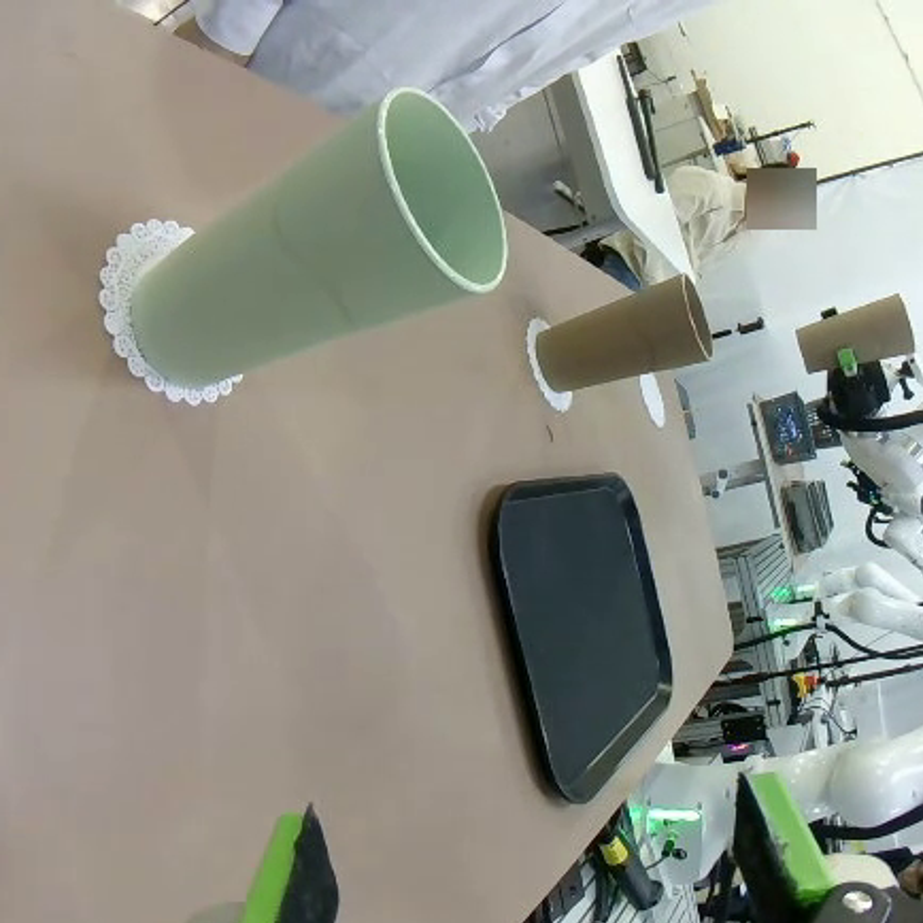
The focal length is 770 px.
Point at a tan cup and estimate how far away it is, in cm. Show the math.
Pixel: (653, 330)
Opposite edges: (541, 368), (702, 314)
Size in pixels = sqrt((702 - 541)**2 + (368 - 314)**2) = 170 px
Physical size ~ 16.4 cm
Distance from the camera = focal length * physical size / size in pixels = 770 * 16.4 / 170 = 74.3 cm
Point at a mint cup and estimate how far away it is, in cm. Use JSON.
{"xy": [379, 228], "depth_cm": 24.3}
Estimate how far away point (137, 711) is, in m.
0.276
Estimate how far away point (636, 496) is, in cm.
93.3
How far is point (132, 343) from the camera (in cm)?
30.5
